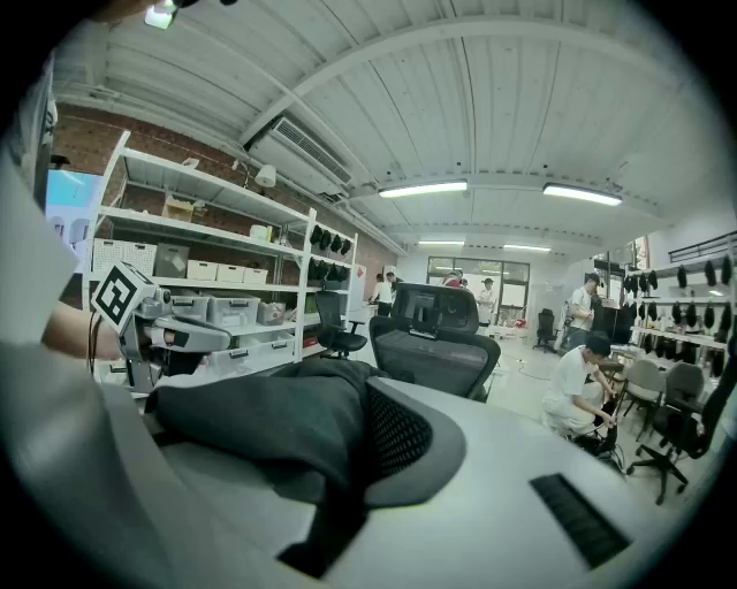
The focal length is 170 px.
Is the spot at pixel (243, 152) at less than 0.8 meters from the camera?

No

How far away does the spot at pixel (335, 310) sit from the point where this was shot? Use a full sentence.

The distance between the lens and the spot at pixel (335, 310) is 2.40 meters.

Estimate the distance between the camera and the spot at pixel (494, 213). Use a full sentence.

The spot at pixel (494, 213) lies at roughly 2.95 meters from the camera.

hey which is further back, the spot at pixel (356, 181) or the spot at pixel (323, 301)
Use a full sentence.

Of the pair the spot at pixel (356, 181) and the spot at pixel (323, 301), the one farther out is the spot at pixel (356, 181).

Depth of the spot at pixel (310, 177) from the viewer? Use a full sentence.

The camera is separated from the spot at pixel (310, 177) by 2.18 meters.

How far does the camera sit from the spot at pixel (268, 145)? Use a full sentence.

The spot at pixel (268, 145) lies at roughly 1.48 meters from the camera.

Let me check the distance from the spot at pixel (335, 310) to the spot at pixel (356, 181). Use a full sentence.

A straight line from the spot at pixel (335, 310) to the spot at pixel (356, 181) would be 2.21 meters long.

